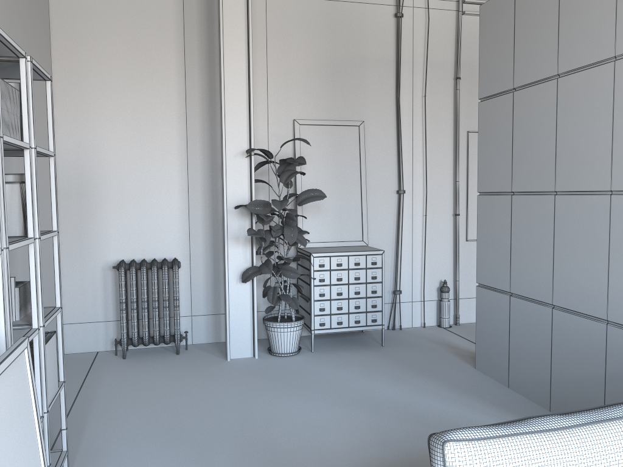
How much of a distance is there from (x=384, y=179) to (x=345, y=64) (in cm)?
137

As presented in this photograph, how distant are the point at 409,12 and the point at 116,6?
3206mm

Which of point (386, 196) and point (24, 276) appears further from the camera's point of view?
point (386, 196)

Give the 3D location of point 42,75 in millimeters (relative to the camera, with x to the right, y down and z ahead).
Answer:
(-1385, -815, 2775)

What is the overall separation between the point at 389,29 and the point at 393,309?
325cm

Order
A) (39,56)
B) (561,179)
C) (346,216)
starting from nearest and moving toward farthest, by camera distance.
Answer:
(561,179)
(39,56)
(346,216)

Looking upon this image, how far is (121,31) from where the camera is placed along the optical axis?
5.48 meters

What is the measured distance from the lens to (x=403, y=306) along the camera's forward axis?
21.2ft

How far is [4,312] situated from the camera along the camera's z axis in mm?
2007

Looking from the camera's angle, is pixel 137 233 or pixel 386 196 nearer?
pixel 137 233

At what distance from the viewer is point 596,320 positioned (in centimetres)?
352

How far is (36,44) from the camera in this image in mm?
4767

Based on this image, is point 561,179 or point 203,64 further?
point 203,64

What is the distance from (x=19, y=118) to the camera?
2.42 m

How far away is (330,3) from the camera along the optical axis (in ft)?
19.7

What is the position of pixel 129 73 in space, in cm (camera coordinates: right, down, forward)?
(-187, -164, 553)

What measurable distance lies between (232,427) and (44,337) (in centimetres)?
162

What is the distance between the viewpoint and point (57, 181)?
17.8ft

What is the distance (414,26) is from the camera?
6259 millimetres

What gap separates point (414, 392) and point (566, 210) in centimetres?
184

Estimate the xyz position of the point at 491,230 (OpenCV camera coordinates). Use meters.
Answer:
(1.55, -0.02, 4.64)

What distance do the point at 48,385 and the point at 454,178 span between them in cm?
508

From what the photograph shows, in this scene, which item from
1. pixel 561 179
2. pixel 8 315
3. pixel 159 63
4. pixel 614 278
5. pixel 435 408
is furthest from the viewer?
pixel 159 63
